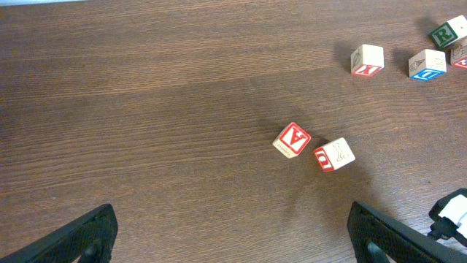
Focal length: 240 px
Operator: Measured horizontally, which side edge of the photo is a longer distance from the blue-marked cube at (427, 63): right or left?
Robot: left
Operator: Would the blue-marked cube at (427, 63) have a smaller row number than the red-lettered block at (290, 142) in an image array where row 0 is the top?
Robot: yes
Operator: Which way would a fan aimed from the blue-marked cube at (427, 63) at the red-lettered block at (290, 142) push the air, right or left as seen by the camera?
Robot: left
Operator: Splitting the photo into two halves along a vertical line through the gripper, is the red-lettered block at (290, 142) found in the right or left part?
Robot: right
